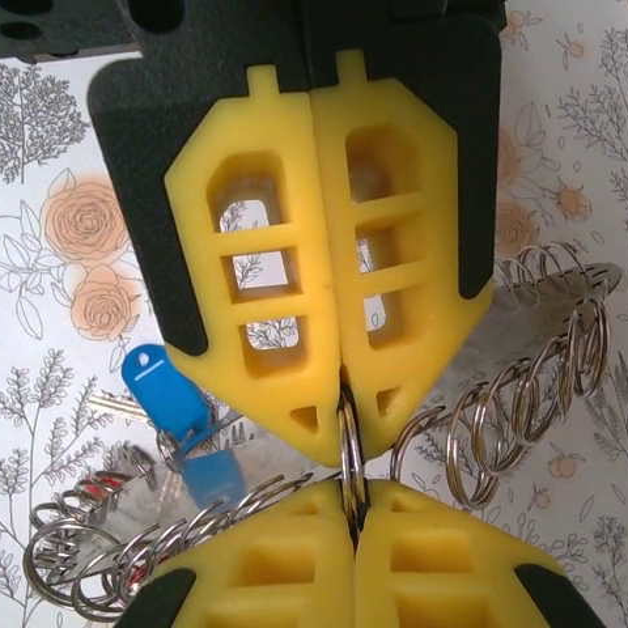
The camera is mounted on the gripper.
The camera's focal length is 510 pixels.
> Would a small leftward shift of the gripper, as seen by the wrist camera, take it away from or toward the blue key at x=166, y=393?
toward
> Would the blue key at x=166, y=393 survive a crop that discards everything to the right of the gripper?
yes
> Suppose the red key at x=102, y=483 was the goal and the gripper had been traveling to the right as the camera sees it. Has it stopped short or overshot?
overshot
